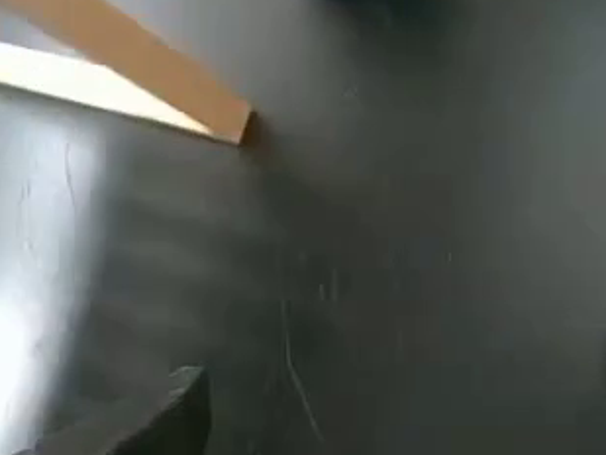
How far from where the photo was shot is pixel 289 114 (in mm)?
311

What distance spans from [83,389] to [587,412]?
0.806 ft

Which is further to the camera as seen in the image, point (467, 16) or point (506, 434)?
point (467, 16)

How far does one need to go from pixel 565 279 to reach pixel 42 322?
0.272m

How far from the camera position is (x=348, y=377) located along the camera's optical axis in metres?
0.272

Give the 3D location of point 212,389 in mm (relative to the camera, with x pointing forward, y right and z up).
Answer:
(300, -42, -77)

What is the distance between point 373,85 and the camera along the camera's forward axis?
295 mm

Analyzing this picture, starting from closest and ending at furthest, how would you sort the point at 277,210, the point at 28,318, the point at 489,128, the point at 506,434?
the point at 506,434, the point at 489,128, the point at 277,210, the point at 28,318

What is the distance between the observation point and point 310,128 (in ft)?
0.998

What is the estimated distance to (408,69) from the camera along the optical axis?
0.289 metres

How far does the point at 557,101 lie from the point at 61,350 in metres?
0.275

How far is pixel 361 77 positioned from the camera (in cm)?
29.8

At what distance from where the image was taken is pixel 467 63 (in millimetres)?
277

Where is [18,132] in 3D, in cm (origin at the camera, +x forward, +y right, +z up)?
(39.0, -16.4, 5.4)

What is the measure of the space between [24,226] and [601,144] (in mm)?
305

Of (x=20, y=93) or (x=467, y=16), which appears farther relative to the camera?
(x=20, y=93)

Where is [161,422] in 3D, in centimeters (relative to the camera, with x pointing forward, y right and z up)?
(8.5, -1.9, -2.6)

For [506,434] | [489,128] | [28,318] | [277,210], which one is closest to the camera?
[506,434]

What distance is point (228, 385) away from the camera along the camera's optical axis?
0.297 meters

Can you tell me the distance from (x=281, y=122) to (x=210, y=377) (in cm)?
12.6

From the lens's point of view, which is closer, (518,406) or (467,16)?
(518,406)

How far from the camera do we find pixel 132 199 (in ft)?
1.126

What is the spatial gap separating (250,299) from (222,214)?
0.147 ft
